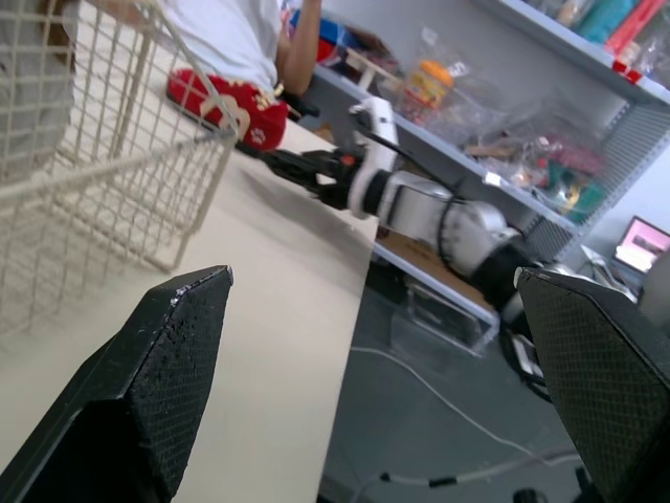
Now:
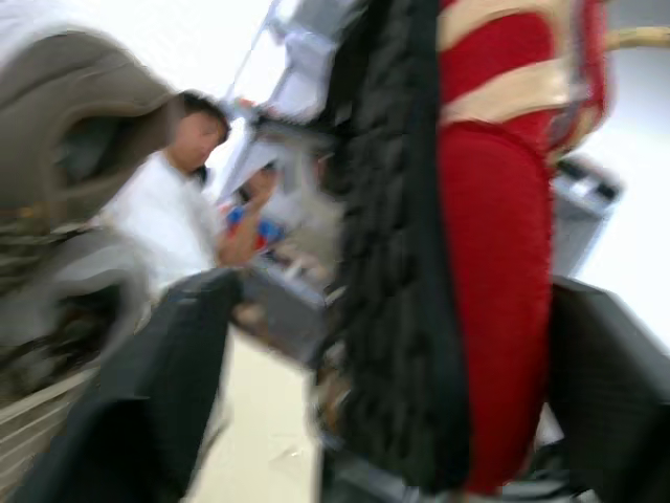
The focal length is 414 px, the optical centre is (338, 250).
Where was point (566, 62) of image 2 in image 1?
out of view
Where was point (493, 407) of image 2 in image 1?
moved
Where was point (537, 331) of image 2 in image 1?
moved
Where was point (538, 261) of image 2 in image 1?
moved
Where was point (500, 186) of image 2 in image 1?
out of view
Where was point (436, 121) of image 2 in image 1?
out of view
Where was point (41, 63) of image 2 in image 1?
out of view
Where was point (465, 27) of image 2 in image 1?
out of view
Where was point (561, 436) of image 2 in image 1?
on the gripper
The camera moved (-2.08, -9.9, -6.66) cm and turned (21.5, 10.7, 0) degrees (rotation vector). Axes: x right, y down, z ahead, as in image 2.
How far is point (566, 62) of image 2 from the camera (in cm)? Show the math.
Match in image 1: out of view, so can't triangulate
Estimated depth ≈ 8.5 cm
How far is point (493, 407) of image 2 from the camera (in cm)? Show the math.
Match in image 1: it moved, so can't triangulate
Estimated depth ≈ 7.0 cm
